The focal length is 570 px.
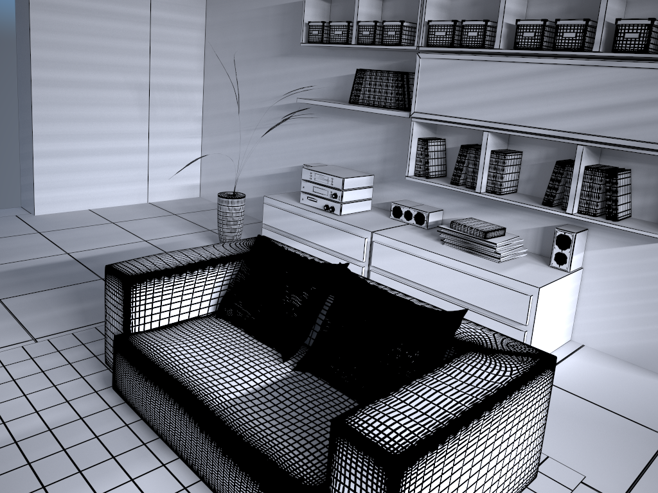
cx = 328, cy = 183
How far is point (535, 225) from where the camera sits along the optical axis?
3.44 metres

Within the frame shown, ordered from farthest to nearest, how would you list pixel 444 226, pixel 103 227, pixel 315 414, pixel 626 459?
pixel 103 227 > pixel 444 226 > pixel 626 459 > pixel 315 414

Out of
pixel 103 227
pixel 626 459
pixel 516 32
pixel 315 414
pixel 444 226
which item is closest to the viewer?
pixel 315 414

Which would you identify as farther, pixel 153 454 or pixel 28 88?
pixel 28 88

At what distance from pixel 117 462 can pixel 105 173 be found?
3.75m

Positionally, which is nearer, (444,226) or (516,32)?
(516,32)

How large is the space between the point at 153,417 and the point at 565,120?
2395 millimetres

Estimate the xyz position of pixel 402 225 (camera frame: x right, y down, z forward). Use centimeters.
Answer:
(50, 29, 388)

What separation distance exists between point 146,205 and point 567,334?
403 cm

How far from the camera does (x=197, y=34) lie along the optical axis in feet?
18.9

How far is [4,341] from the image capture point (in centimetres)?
282

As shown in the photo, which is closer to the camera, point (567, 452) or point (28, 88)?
point (567, 452)

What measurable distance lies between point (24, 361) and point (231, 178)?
321 cm

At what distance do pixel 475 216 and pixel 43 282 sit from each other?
2802 millimetres

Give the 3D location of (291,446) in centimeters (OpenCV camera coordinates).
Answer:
(-11, 80, 173)

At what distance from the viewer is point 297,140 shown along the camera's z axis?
494 cm

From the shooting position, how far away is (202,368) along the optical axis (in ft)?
7.03

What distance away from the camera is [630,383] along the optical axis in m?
2.89

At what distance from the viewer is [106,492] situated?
1.90 meters

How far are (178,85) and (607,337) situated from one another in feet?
14.5

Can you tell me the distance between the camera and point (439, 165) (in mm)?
3782

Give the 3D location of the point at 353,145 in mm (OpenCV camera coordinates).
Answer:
(195, -301, 4466)

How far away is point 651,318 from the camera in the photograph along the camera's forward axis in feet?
9.92
